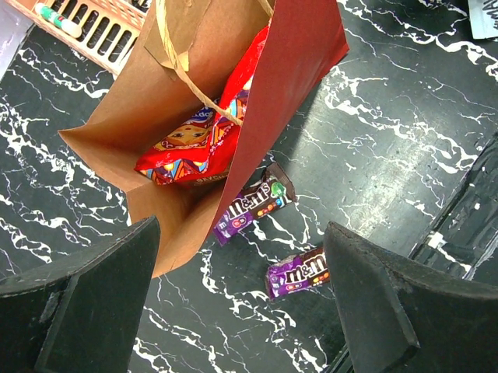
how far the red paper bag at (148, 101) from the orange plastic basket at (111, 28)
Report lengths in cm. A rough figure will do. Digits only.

36

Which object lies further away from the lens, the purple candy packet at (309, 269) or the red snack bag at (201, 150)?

purple candy packet

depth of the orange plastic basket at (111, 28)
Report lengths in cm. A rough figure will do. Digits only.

49

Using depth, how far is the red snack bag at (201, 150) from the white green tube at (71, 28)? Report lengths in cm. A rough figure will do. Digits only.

39

